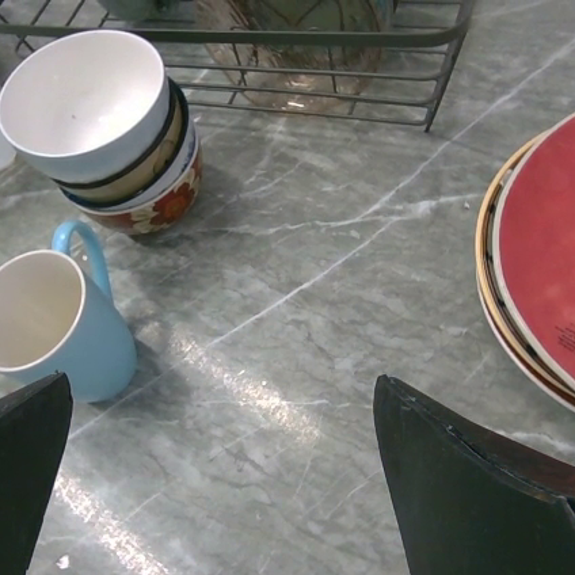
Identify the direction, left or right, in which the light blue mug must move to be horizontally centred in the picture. right
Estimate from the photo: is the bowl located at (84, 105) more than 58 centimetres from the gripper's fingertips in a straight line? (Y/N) N
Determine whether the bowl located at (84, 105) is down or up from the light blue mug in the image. up
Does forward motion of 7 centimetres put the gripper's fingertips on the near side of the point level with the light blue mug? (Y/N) Y
